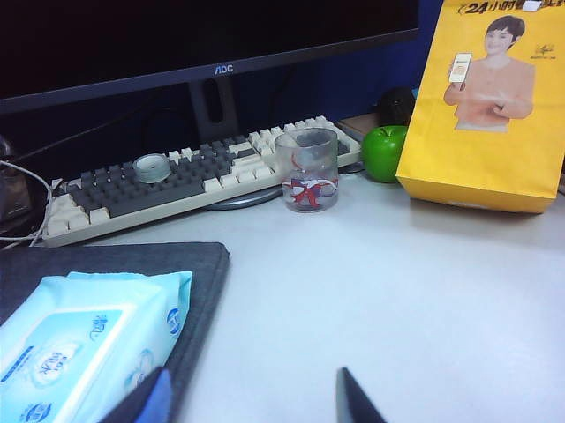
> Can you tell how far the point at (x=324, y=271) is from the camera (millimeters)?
I'd say 405 mm.
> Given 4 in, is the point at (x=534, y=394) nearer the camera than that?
no
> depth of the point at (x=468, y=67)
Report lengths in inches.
About 17.1 in.
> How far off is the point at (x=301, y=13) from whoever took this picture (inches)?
20.7 in or so.
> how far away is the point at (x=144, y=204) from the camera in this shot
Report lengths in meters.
0.513 m or so.
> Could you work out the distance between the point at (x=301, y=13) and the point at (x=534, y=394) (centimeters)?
Somewhere around 48.5 cm.
